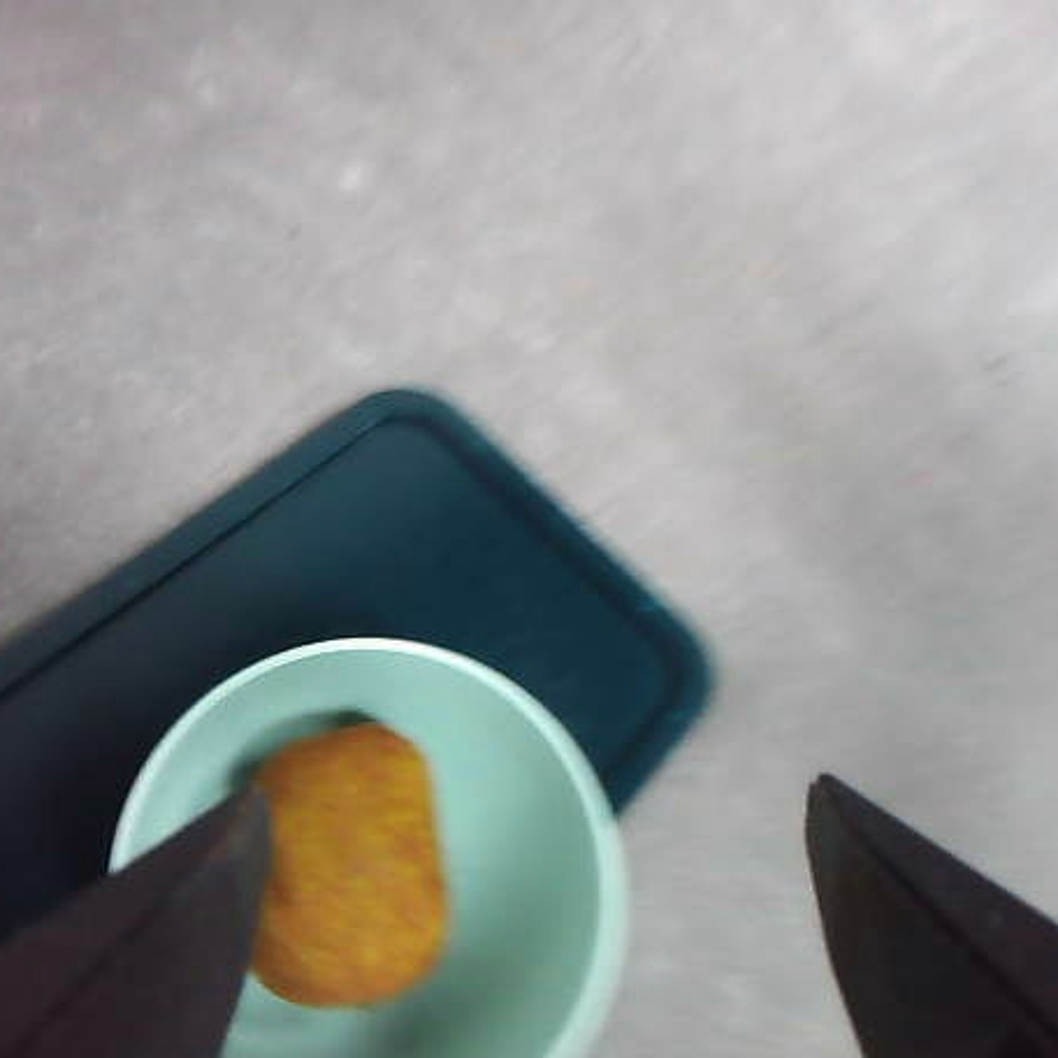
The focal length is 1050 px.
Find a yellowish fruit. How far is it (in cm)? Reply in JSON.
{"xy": [344, 866], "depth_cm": 26.7}
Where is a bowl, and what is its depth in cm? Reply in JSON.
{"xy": [548, 813], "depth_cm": 29.5}
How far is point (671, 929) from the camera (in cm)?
33.2
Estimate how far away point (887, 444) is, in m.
0.457
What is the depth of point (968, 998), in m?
0.084
